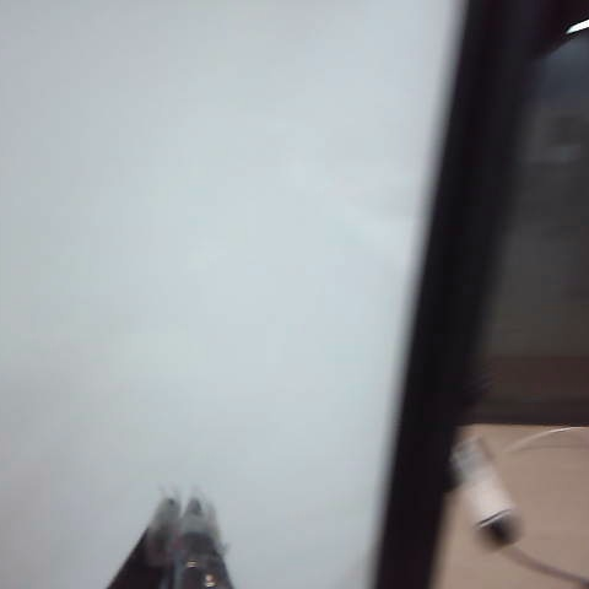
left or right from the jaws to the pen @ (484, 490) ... right
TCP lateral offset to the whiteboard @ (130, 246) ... left 5.4 cm
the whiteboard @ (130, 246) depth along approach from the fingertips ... 22.0 cm
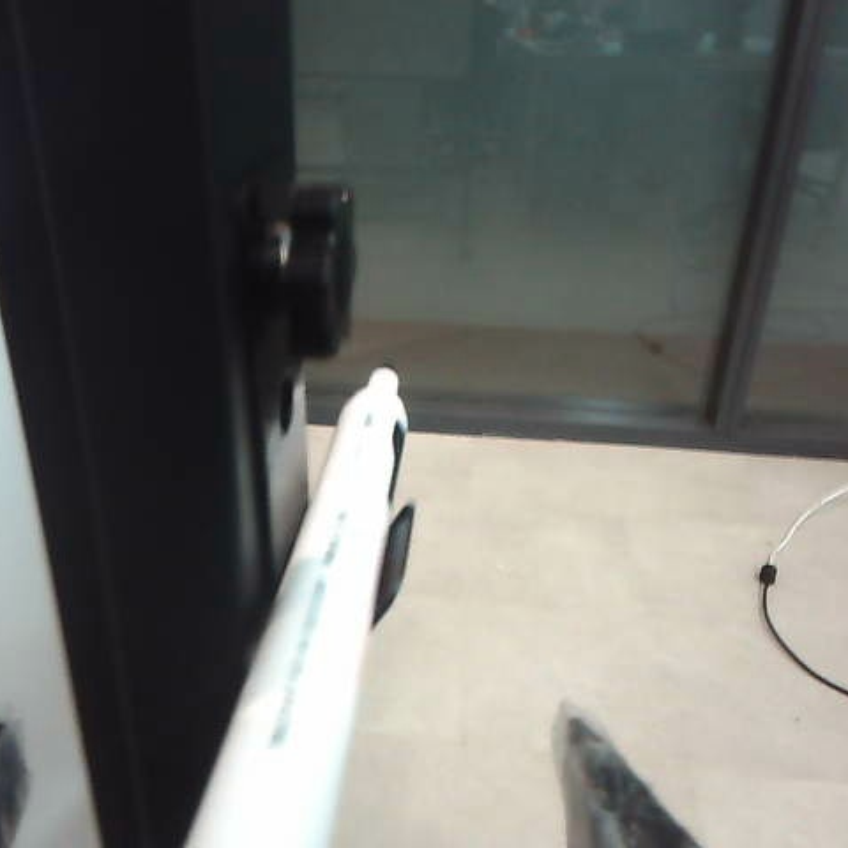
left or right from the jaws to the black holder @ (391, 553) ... right
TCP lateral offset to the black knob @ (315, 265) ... right 0.2 cm
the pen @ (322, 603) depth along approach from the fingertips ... 2.2 cm
